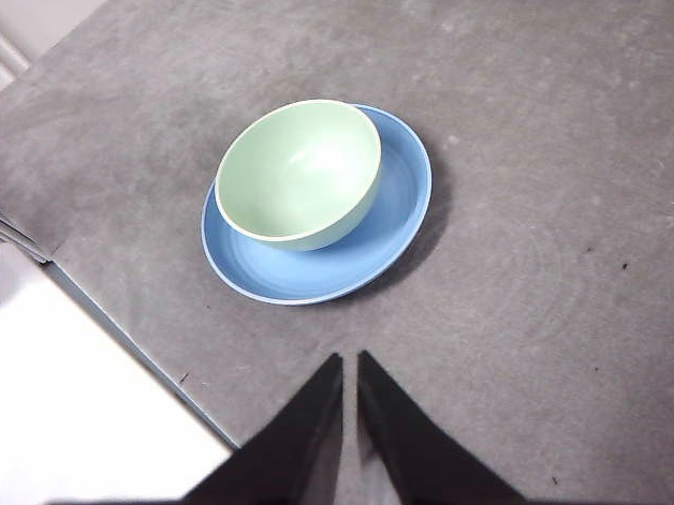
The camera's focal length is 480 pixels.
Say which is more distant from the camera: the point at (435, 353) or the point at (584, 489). the point at (435, 353)
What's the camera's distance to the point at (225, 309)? 15.9 inches
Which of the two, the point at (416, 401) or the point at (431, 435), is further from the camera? the point at (416, 401)
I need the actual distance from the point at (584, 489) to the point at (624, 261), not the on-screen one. 5.9 inches
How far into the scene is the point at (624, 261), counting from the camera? 12.9 inches
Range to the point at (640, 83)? 15.4 inches
